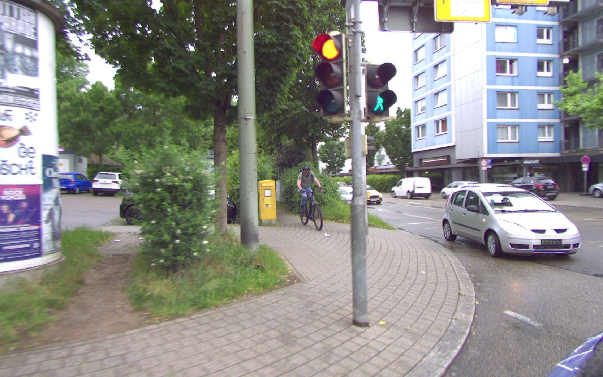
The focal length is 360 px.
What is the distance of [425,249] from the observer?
8665 mm

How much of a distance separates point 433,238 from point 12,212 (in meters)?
10.4

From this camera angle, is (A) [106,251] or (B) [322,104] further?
(A) [106,251]

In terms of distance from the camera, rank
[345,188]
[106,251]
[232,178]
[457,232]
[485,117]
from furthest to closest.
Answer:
1. [485,117]
2. [345,188]
3. [232,178]
4. [457,232]
5. [106,251]

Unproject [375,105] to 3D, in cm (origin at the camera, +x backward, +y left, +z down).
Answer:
(-382, -77, -84)

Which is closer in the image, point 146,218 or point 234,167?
point 146,218

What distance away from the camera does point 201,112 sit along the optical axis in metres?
7.28

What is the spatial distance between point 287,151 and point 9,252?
50.5 feet

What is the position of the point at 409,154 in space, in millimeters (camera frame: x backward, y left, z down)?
(-44440, -13050, -4012)

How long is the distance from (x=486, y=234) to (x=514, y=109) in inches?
1092

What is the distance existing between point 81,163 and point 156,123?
951 centimetres

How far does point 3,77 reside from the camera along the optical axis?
151 inches

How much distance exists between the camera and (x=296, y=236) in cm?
906

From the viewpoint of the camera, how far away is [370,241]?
902 cm

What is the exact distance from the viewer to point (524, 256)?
818 cm

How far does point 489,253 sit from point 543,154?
29.1m

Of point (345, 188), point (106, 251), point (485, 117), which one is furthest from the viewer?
point (485, 117)

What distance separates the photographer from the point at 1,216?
12.6 ft

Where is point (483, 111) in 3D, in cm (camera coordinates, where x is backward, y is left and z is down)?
(-3139, -1535, -633)

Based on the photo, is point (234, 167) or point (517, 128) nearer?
point (234, 167)

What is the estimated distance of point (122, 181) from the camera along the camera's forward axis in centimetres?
407

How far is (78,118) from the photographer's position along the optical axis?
25.7 meters

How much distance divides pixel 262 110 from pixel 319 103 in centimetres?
448
